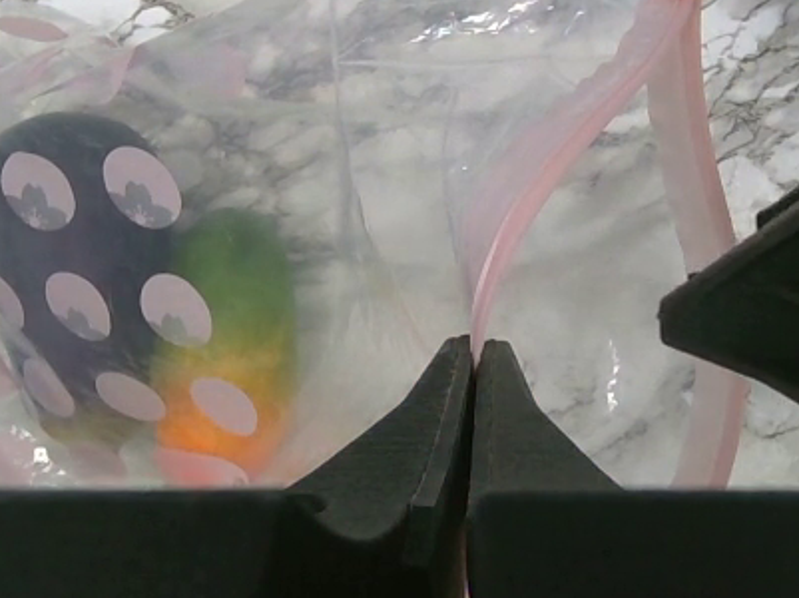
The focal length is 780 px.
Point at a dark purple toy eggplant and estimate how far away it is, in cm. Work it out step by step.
Location: (76, 198)
Opposite edges: (36, 405), (94, 116)
Size in the image = sqrt((94 - 36)^2 + (405 - 116)^2) = 295 px
Physical size ≈ 13.1 cm
Depth = focal length * physical size / size in the image = 780 * 13.1 / 295 = 34.6 cm
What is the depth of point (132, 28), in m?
0.384
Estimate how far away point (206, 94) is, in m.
0.375
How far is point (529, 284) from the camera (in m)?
0.365
